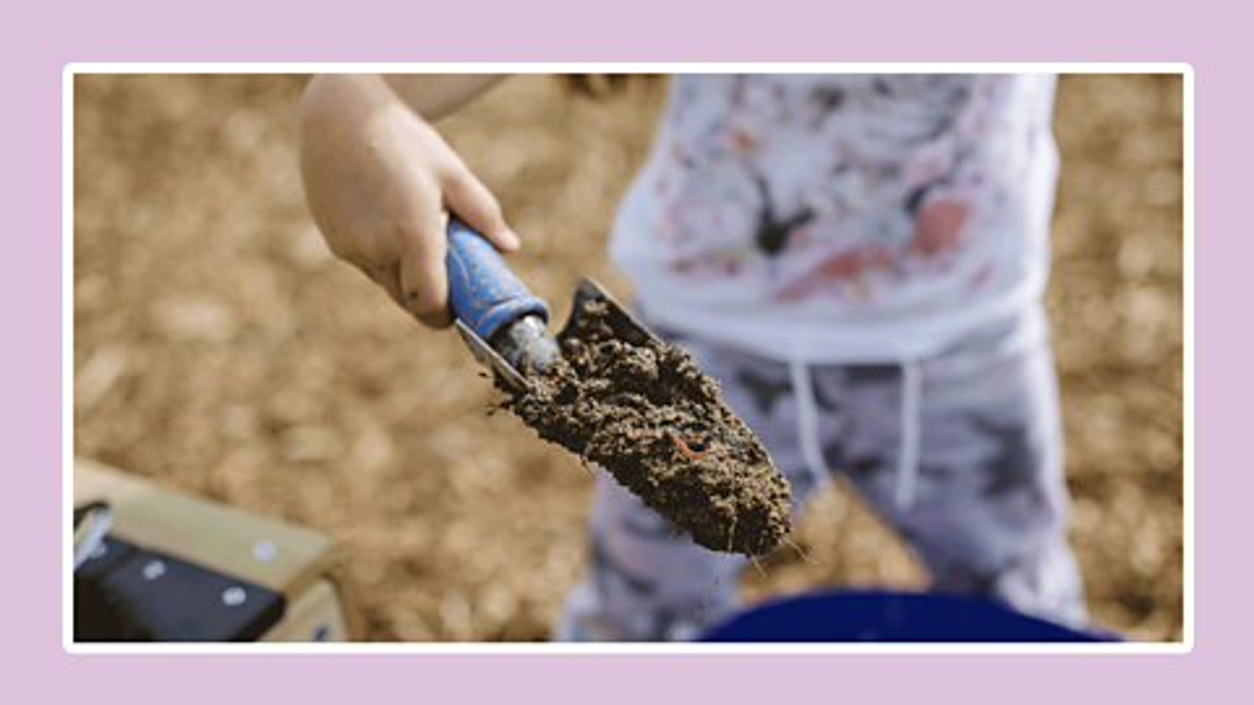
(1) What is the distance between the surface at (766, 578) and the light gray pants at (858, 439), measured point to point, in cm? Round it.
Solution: About 28 cm.
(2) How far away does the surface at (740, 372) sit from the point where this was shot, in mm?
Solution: Roughly 715 mm from the viewpoint.
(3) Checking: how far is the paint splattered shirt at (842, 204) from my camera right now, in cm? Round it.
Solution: It's about 67 cm away.
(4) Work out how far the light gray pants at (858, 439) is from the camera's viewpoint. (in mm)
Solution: The camera is 740 mm from the light gray pants at (858, 439).
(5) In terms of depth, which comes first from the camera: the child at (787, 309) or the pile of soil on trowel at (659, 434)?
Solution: The pile of soil on trowel is closest.
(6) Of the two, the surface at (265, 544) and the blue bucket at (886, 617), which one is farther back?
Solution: It would be the blue bucket at (886, 617).
